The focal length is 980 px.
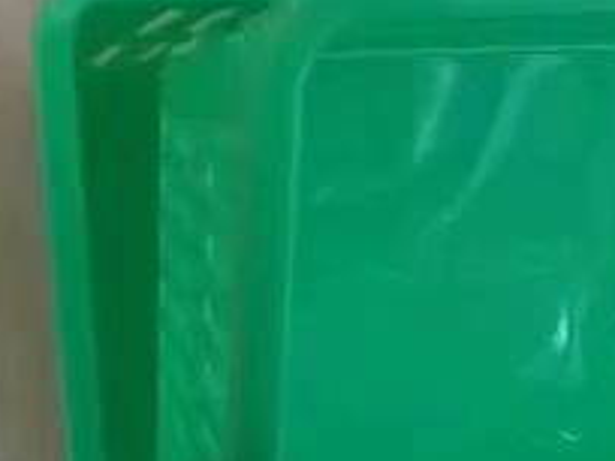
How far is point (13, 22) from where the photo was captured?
16.0 cm

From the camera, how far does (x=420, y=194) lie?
0.578ft

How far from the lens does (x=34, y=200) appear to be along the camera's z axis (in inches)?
6.51

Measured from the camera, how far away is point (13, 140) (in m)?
0.162

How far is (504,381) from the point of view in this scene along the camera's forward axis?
192 mm

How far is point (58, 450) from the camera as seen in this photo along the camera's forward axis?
173mm

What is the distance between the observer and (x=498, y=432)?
7.59 inches
